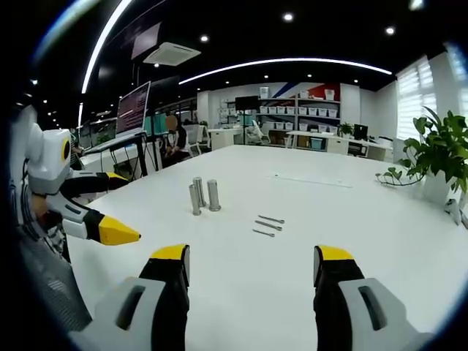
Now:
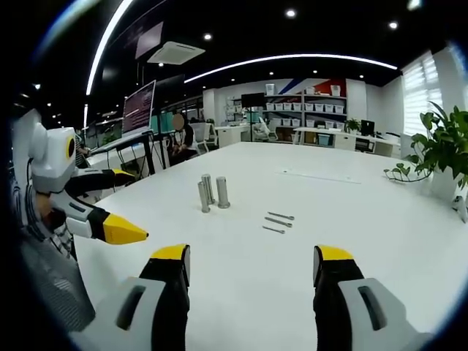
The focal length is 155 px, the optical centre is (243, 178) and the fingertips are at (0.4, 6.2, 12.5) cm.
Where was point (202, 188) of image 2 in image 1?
[194, 191]
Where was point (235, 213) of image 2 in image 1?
[226, 216]
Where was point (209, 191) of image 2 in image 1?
[200, 194]
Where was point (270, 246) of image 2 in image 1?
[260, 249]
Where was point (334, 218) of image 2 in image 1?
[325, 221]
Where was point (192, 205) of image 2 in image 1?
[184, 208]
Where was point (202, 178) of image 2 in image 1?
[194, 181]
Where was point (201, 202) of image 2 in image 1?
[192, 205]
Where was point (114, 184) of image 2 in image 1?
[108, 187]
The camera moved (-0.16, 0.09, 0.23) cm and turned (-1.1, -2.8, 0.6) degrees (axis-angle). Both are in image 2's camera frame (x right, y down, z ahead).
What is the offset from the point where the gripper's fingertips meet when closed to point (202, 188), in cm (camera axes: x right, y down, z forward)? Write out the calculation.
Same point in image 1: (194, 191)
Lens distortion: small
Corrected for the turn = (194, 191) rotated by (1.1, 2.8, -0.6) degrees = (202, 188)
Shift in x = 202 - 202 = 0 px, too small to triangulate
Estimated depth ≈ 29.3 cm
Right of the camera ≈ -7.9 cm
Down from the camera ≈ 1.8 cm
From the fingertips = (right, down, depth) - fingertips = (-7.9, 1.8, 29.3) - (0.4, 6.2, 12.5) = (-8.3, -4.4, 16.8) cm
If I closed now, would that point be between the fingertips? no
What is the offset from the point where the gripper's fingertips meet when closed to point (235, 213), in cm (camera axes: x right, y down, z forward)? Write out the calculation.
Same point in image 1: (226, 216)
Lens distortion: small
Corrected for the turn = (226, 216) rotated by (1.1, 2.8, -0.6) degrees = (234, 213)
Shift in x = 234 - 235 = -1 px, too small to triangulate
Estimated depth ≈ 29.6 cm
Right of the camera ≈ -1.7 cm
Down from the camera ≈ 6.8 cm
From the fingertips = (right, down, depth) - fingertips = (-1.7, 6.8, 29.6) - (0.4, 6.2, 12.5) = (-2.1, 0.6, 17.1) cm
If I closed now, would that point be between the fingertips? no
